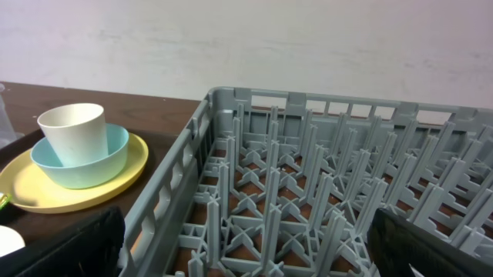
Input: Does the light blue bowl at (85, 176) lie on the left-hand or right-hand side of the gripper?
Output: left
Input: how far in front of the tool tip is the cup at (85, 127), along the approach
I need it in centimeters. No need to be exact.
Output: 21
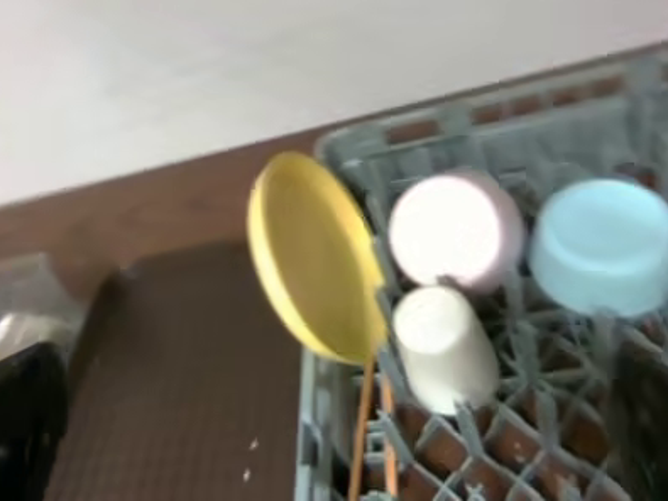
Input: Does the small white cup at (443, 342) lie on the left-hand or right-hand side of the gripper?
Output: right
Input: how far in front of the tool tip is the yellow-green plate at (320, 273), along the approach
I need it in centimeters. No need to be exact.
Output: 33
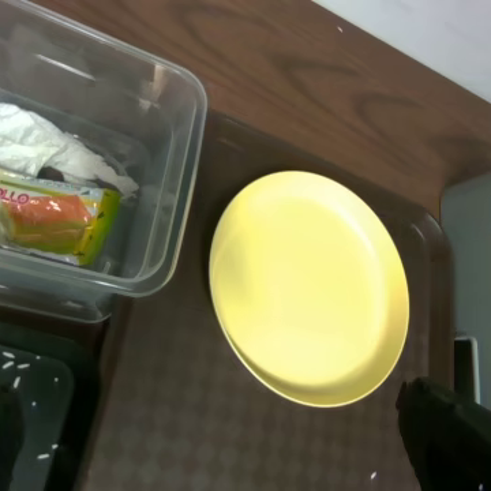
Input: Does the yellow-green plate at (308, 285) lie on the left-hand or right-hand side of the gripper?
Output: right
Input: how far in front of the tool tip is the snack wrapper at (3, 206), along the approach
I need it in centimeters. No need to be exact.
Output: 18
